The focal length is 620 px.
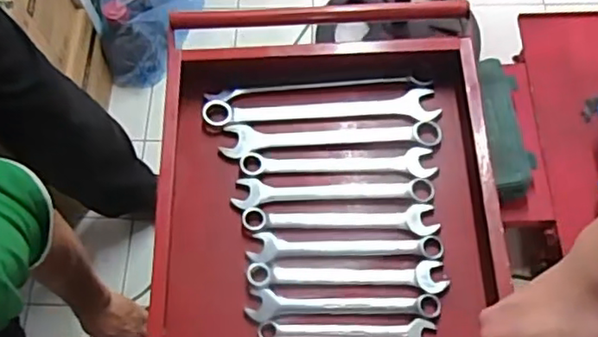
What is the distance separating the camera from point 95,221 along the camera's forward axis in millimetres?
1424

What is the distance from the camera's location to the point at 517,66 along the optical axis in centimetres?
133.9

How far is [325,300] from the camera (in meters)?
0.649

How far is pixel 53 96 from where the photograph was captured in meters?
0.936

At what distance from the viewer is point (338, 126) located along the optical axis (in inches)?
29.03

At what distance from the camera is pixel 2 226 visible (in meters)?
0.508

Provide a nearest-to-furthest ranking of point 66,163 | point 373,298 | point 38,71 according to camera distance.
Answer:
point 373,298 → point 38,71 → point 66,163

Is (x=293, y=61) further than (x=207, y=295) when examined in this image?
Yes

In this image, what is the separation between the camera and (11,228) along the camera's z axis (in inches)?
20.59

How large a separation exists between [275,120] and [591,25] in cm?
93.8

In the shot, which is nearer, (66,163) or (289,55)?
(289,55)

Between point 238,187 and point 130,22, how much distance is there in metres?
0.904

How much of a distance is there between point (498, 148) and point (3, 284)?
94.5 cm

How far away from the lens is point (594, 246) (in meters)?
0.417

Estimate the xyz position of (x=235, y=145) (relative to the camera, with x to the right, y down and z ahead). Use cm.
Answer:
(-7.4, -2.7, 72.3)

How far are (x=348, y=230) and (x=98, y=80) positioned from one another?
1018mm

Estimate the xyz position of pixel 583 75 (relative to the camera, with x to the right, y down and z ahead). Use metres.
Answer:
(0.607, -0.198, 1.320)

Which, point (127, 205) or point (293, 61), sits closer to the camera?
point (293, 61)

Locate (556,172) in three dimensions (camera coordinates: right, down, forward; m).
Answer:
(0.506, 0.008, 1.218)

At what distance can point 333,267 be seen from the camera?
2.182ft

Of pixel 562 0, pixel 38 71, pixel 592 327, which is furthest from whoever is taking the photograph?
pixel 562 0

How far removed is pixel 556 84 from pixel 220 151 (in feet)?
2.900

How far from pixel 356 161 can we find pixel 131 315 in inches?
20.23
